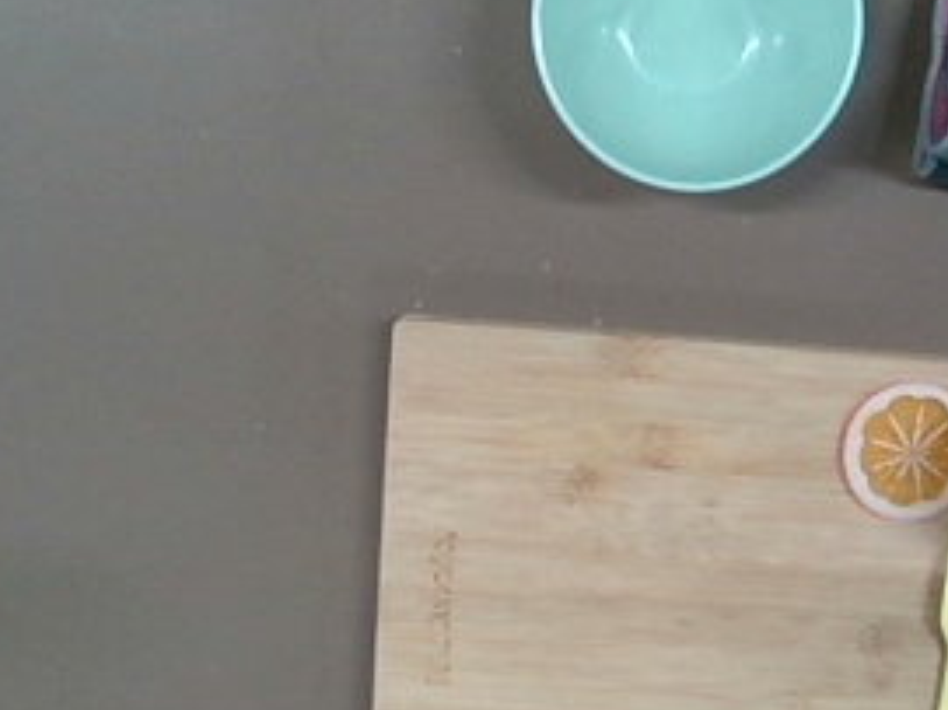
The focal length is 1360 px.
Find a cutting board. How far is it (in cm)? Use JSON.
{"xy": [655, 652], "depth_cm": 57.5}
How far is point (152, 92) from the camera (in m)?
0.54
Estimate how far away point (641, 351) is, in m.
0.55
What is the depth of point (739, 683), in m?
0.58
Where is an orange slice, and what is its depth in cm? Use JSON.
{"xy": [914, 435], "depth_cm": 55.9}
